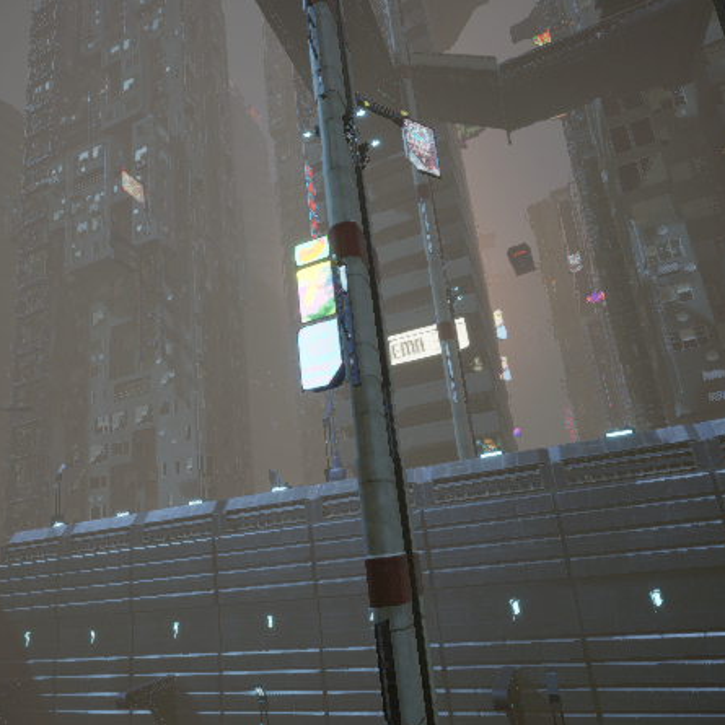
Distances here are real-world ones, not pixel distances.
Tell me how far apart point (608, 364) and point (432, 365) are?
84.2 ft

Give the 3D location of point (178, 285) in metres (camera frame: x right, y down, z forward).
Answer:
(-18.80, -7.50, 53.74)

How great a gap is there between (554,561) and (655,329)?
1924cm

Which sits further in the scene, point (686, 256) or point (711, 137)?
point (711, 137)

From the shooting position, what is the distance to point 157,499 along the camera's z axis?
2022 inches

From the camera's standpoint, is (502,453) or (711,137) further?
(711,137)

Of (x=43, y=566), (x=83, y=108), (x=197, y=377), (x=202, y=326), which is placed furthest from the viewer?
(x=83, y=108)

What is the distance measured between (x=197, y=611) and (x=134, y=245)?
1515 inches

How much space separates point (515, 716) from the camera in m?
19.7

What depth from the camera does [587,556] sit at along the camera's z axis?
2161 cm

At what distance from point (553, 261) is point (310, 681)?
68.4 metres

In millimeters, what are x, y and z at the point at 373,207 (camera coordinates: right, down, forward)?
(902, -12705, 45547)

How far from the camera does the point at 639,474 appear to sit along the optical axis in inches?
869

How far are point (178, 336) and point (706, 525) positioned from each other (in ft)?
150

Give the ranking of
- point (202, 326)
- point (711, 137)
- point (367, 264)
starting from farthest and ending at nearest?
point (202, 326)
point (711, 137)
point (367, 264)

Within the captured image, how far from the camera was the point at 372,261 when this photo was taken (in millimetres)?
15436

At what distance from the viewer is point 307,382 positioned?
1475 cm

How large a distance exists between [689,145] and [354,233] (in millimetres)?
33997

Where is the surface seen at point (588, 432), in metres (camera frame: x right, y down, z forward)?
(30.00, 9.65, 69.39)

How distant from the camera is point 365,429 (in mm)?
12965

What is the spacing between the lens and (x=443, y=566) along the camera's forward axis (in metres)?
23.3

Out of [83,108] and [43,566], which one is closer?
[43,566]

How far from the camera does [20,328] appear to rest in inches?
2265
